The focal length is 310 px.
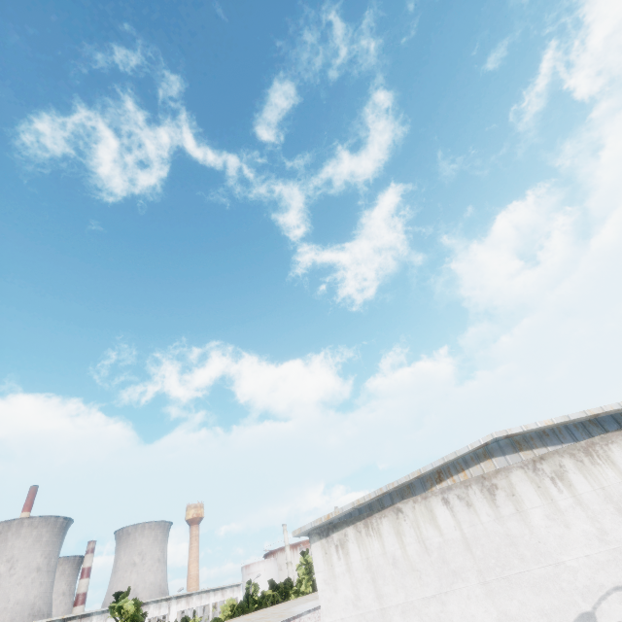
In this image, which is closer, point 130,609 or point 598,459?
point 598,459

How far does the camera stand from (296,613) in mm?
24312

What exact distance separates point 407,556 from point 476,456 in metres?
4.27

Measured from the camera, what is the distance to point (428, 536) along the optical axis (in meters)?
10.9

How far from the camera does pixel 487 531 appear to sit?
1031 centimetres

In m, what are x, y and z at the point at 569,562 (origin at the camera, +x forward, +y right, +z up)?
(9.17, 7.61, -7.41)

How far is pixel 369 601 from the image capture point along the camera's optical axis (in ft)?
35.1

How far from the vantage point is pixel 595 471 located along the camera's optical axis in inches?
391

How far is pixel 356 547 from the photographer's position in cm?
1169

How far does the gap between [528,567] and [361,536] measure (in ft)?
17.4

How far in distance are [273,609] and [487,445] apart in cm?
2916

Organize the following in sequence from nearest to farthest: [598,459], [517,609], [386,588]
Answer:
[517,609] → [598,459] → [386,588]

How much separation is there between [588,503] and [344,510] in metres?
7.85

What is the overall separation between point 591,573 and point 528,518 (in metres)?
1.73

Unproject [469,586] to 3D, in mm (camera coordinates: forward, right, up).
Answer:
(9820, 5018, -8700)

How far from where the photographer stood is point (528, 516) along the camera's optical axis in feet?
33.0

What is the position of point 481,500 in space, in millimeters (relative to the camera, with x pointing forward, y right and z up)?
(10797, 5921, -6562)

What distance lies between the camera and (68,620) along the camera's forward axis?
3781 cm

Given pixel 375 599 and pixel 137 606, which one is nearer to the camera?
pixel 375 599

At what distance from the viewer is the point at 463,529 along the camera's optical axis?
1061 centimetres

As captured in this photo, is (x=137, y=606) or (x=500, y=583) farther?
(x=137, y=606)

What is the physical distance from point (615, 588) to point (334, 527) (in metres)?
8.41

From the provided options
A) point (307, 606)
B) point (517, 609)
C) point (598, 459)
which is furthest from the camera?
point (307, 606)
